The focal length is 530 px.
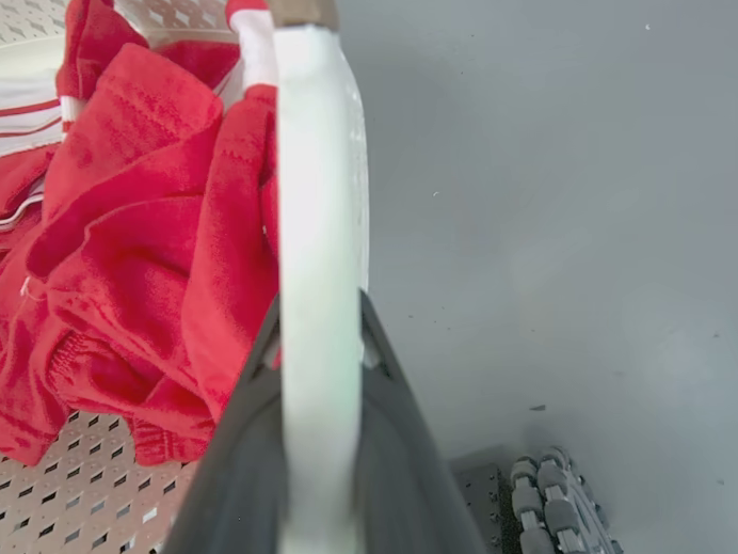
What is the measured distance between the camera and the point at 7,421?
0.22 metres

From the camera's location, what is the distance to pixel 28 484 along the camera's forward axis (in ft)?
0.76

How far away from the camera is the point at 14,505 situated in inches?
8.77

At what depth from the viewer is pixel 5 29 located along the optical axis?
0.24 m

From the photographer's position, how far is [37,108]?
0.25 meters
